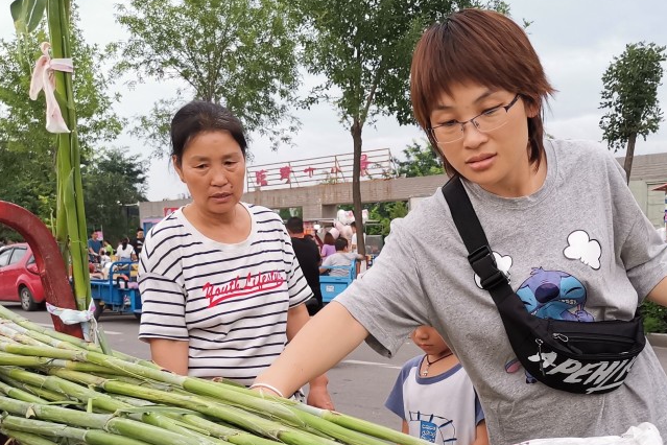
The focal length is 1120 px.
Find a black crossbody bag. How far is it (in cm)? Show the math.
Pixel: (548, 336)
Endpoints: (442, 192), (615, 389)
Size in pixels = √((615 - 442)² + (389 - 192)²) = 262 px
Real size ≈ 42.1 cm
Depth = focal length · real size / size in pixels = 1120 · 42.1 / 262 = 180.0 cm
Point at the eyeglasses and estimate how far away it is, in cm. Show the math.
Pixel: (476, 121)
Endpoints: (434, 138), (520, 97)
Size in pixels = √((520 - 434)² + (138 - 97)²) = 95 px
Real size ≈ 14.9 cm
Depth = focal length · real size / size in pixels = 1120 · 14.9 / 95 = 175.7 cm
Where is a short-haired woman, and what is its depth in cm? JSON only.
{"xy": [530, 239], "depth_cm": 183.3}
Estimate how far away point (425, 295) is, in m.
1.85
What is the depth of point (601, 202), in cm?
187.8
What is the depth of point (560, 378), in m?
1.82
